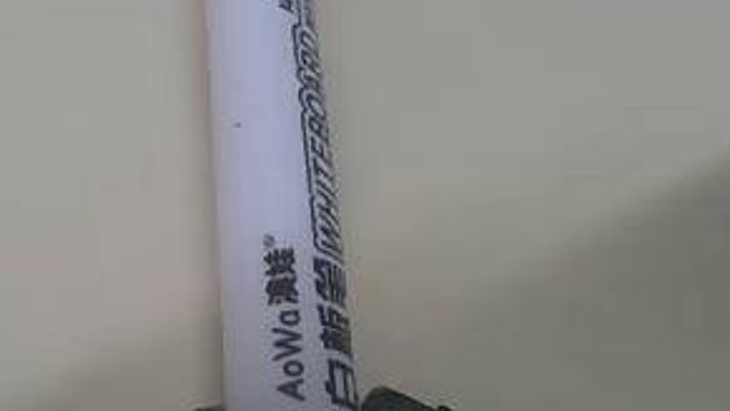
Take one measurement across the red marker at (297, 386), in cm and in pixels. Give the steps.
True size ≈ 1.3 cm
Opposite edges: (225, 391), (355, 382)
Apparent size = √((355 - 225)² + (391 - 382)²) = 130 px
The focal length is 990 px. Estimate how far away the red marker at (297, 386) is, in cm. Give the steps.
Distance from the camera = focal length · true size / apparent size = 990 · 1.3 / 130 = 9.9 cm
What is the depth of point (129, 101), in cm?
12.6
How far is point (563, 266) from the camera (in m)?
0.11
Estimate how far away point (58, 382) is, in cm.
10.7
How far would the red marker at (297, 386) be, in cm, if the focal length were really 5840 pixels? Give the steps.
Distance from the camera = focal length · true size / apparent size = 5840 · 1.3 / 130 = 58.4 cm
